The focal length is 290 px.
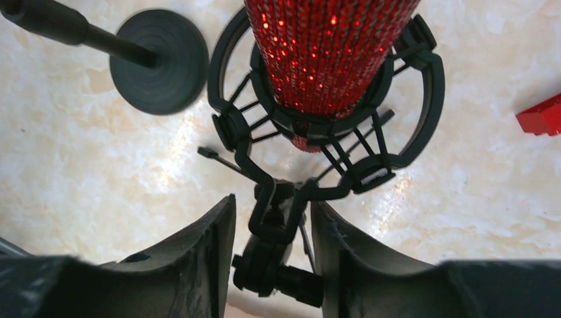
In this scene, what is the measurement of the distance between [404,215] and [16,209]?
0.468m

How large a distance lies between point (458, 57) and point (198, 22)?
26.0 centimetres

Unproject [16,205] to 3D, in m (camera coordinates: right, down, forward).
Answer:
(-0.337, 0.056, 0.361)

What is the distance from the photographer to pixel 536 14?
0.251 metres

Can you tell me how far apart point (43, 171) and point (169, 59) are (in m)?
0.221

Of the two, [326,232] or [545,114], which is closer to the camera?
[326,232]

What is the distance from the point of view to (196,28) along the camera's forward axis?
0.298 m

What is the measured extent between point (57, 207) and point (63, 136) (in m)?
0.090

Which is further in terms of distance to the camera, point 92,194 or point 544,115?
point 92,194

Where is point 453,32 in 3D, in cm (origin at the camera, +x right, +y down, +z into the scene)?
(16.0, -11.9, 26.3)

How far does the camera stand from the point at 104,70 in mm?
323

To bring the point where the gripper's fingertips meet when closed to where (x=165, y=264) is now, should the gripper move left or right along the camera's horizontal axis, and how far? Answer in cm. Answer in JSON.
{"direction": "left", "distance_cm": 2.1}

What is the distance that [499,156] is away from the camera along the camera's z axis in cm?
26.7

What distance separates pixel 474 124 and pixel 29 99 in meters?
0.495

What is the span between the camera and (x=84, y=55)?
12.79 inches

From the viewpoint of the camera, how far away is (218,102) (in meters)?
0.120

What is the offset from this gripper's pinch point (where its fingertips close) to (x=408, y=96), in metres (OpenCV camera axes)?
(0.127, -0.083, 0.125)

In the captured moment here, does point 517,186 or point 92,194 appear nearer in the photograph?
point 517,186

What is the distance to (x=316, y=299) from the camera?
4.10 inches

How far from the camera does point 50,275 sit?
33 millimetres

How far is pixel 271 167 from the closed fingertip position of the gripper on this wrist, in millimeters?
154

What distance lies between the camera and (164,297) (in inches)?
2.08

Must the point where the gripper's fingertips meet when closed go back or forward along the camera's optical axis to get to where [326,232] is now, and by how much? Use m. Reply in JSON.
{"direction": "back", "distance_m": 0.055}

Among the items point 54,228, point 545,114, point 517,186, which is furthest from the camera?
point 54,228

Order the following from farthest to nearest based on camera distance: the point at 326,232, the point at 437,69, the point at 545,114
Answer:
1. the point at 545,114
2. the point at 437,69
3. the point at 326,232

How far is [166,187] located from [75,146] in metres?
0.126

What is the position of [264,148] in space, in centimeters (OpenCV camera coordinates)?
(-1.7, -1.3, 30.2)
